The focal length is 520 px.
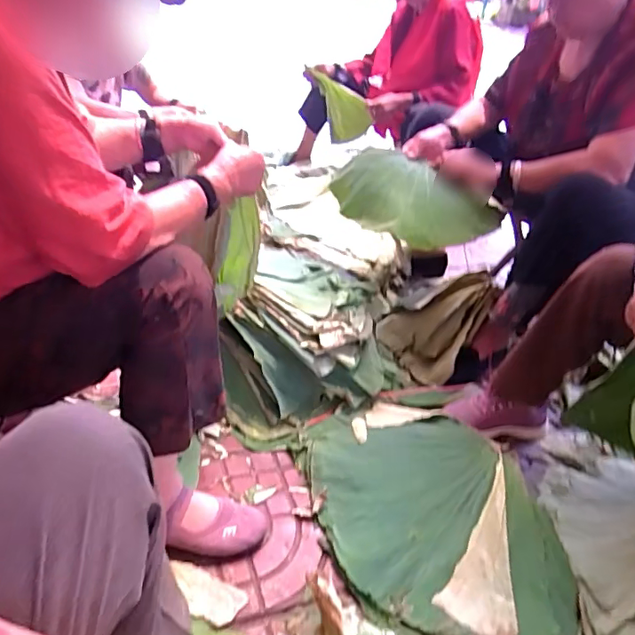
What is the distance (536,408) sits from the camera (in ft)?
3.497

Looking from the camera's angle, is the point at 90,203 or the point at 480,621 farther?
the point at 480,621

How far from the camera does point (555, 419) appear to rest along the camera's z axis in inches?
44.36

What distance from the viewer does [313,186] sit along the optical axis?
157.7 cm

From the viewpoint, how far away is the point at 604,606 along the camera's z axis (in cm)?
74.8

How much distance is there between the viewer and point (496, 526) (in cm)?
80.6

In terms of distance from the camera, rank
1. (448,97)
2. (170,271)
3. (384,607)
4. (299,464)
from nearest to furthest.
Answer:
(170,271) → (384,607) → (299,464) → (448,97)

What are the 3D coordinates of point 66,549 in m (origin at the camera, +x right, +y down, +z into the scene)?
(-0.173, 0.160, 0.357)

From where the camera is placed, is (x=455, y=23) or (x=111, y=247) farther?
(x=455, y=23)

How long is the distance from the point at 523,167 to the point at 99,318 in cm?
93.4

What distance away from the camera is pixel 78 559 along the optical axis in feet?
1.187

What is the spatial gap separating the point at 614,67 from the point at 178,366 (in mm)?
1052

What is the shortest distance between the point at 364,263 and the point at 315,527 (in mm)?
717

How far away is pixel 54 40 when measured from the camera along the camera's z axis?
83.7 centimetres

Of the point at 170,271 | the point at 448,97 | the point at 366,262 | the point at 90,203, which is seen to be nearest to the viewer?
the point at 90,203

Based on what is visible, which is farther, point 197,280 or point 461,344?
point 461,344

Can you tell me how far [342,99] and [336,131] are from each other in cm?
16.3

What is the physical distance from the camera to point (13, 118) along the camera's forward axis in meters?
0.529

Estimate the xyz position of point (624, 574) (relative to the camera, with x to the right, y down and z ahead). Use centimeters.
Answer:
(46.4, 38.8, 78.5)

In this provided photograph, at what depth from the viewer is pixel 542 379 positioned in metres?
1.022

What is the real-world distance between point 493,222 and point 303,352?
20.08 inches

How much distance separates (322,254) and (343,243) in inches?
2.43

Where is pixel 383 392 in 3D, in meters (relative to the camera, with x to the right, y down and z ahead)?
(0.140, 0.159, 1.109)
